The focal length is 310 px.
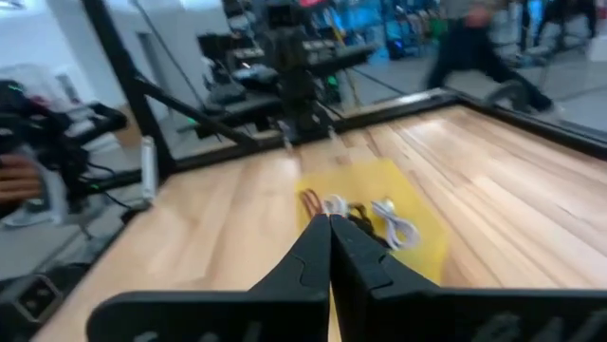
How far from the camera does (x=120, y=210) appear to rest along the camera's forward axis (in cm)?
62.8

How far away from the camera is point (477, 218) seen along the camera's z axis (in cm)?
35.6

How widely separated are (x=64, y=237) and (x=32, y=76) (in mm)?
3105

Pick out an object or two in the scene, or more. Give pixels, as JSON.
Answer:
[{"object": "person", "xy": [475, 43]}]

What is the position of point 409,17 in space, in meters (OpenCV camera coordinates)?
(1.818, -2.582, 5.049)

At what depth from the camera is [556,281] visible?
261mm

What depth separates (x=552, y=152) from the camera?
0.444 metres

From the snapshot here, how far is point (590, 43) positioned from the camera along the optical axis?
3.635 m

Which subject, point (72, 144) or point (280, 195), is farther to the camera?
point (72, 144)

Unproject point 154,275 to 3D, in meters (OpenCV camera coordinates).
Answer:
(-0.195, 0.137, 0.406)

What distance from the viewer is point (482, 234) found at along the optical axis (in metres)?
0.333

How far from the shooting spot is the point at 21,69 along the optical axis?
4192 mm

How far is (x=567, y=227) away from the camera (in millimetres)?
312

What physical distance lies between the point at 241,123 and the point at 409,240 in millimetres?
797

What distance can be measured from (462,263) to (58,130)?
2.727 feet

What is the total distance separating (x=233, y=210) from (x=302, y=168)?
163 mm

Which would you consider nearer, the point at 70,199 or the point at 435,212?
the point at 435,212
